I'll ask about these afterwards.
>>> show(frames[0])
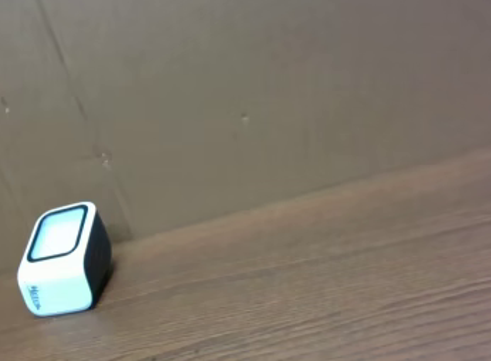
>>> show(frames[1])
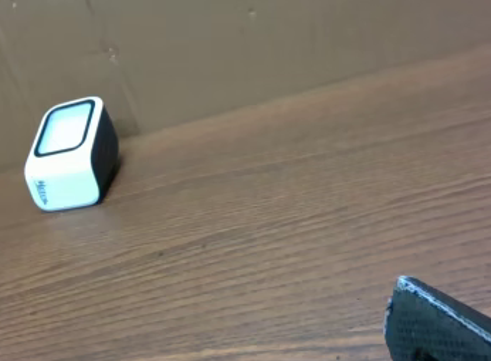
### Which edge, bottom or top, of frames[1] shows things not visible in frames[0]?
bottom

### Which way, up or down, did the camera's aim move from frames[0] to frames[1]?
down

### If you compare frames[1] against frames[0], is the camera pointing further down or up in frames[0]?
up

